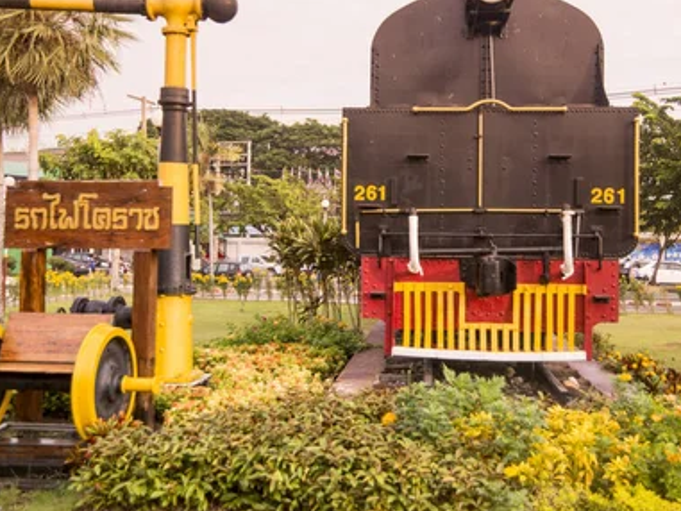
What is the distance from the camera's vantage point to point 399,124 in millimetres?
7911

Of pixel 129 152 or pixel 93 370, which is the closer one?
pixel 93 370

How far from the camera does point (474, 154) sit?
25.8ft

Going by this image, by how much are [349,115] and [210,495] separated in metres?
4.35

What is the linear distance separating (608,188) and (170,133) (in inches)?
175

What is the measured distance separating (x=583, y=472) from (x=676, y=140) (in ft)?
79.7

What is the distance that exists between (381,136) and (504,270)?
1.92 meters

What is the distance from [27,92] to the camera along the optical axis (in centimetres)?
1585

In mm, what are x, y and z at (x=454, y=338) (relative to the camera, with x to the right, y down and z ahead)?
(1221, 883, 8024)

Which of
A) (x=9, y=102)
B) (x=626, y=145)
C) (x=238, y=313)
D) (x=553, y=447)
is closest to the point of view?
(x=553, y=447)

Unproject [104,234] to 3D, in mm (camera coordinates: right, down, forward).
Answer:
(-1926, -170, 6127)

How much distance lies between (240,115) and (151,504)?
6144cm

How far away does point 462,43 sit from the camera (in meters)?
8.62

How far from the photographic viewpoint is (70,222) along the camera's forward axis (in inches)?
242

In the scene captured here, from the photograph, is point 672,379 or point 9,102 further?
point 9,102

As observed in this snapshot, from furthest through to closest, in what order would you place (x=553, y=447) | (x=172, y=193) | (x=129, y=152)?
(x=129, y=152), (x=172, y=193), (x=553, y=447)

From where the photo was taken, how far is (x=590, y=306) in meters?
7.59

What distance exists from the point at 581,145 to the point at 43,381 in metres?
5.57

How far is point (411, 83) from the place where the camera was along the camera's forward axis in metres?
8.75

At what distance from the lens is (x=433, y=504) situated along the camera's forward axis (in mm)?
4558

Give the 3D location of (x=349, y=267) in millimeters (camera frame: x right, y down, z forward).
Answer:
(144, 180, 11954)

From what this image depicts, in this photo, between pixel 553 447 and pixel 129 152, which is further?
pixel 129 152

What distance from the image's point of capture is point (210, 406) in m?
6.49
